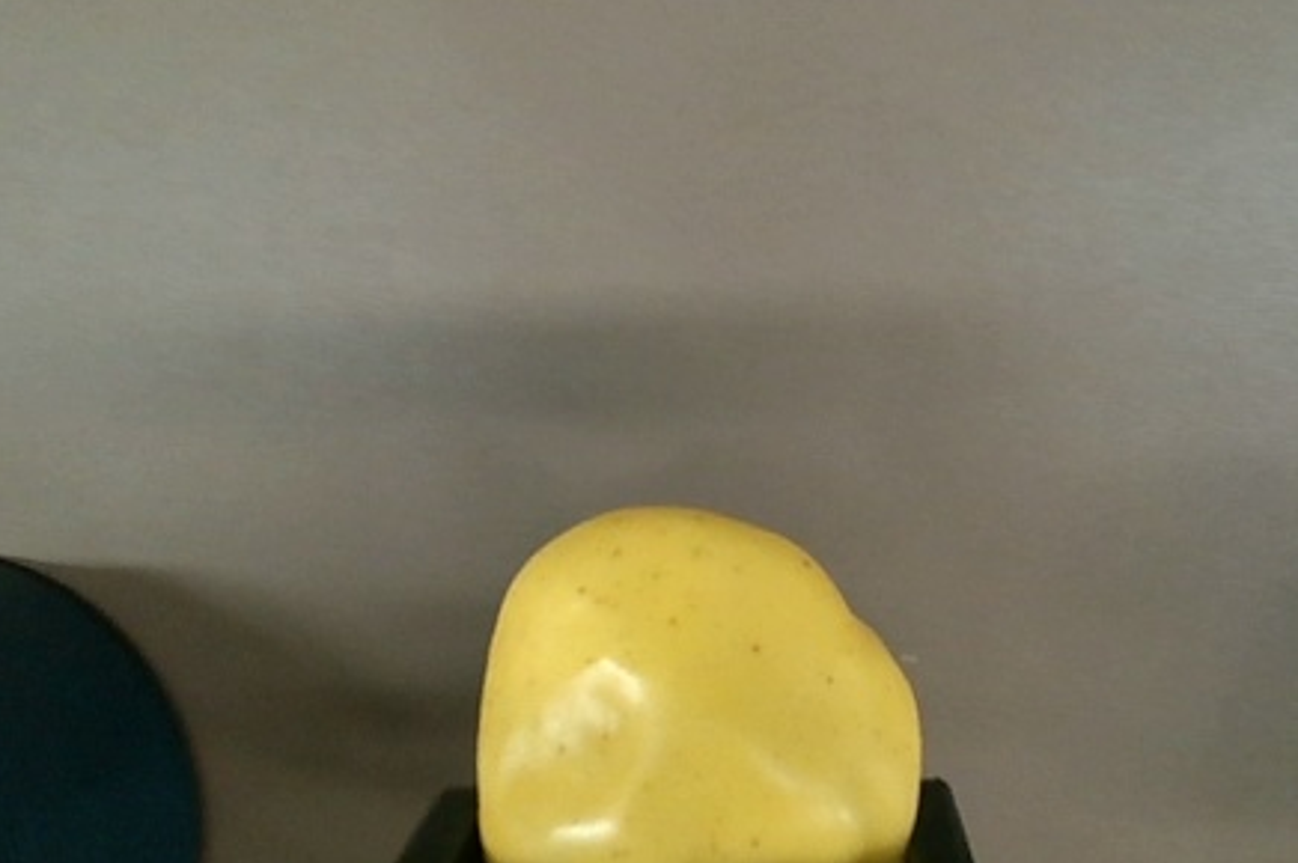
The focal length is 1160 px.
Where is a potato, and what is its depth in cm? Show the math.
Pixel: (698, 733)
Opposite edges: (480, 816), (912, 816)
Size in pixels = 912 - 480 = 432 px
Physical size ≈ 5.1 cm
Depth = focal length * physical size / size in pixels = 1160 * 5.1 / 432 = 13.7 cm
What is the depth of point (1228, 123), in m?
0.27
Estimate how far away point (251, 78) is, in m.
0.32
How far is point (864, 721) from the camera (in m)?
0.14
